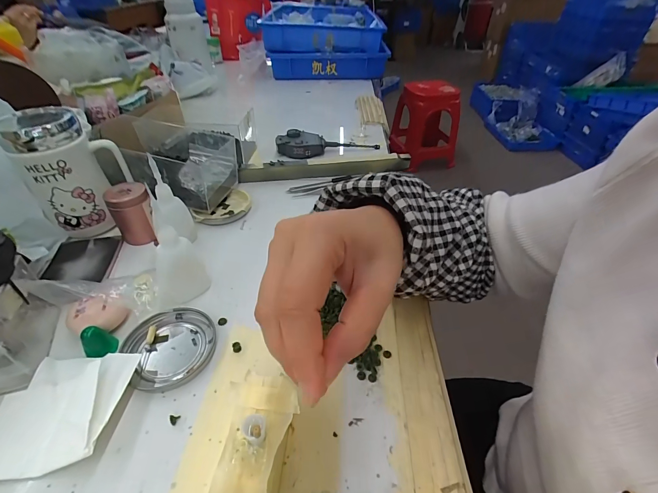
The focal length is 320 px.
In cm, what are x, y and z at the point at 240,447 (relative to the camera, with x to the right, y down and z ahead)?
(-5.6, 12.7, 20.5)

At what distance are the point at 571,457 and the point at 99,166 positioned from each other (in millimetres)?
529

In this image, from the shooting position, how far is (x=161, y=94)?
58.9 cm

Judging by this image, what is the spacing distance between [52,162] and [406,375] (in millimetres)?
417

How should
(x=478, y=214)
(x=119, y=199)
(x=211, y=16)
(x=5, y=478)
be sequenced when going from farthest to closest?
1. (x=211, y=16)
2. (x=119, y=199)
3. (x=478, y=214)
4. (x=5, y=478)

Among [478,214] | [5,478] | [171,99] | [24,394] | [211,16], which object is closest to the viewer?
[5,478]

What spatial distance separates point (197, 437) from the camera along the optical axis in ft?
0.784

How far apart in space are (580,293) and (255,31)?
126.5cm

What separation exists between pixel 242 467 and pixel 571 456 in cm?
20.4

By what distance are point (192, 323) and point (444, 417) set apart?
0.236m

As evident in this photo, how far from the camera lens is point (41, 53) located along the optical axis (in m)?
0.650

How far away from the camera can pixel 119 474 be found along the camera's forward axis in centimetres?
22.0

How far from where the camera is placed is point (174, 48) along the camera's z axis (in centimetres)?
94.0

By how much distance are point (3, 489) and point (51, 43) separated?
75.7 centimetres

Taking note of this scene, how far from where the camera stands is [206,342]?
0.975ft

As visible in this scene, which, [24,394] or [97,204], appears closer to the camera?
[24,394]

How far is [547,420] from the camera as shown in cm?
22.9

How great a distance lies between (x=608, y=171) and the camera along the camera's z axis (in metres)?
0.220

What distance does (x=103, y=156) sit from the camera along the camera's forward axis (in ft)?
1.305

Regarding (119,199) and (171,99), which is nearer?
(119,199)

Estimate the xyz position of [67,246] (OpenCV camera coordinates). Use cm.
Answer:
(-31.6, 0.0, 39.3)

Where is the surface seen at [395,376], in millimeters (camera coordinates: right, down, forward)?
(56, 110, 274)

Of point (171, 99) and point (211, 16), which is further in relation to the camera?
point (211, 16)
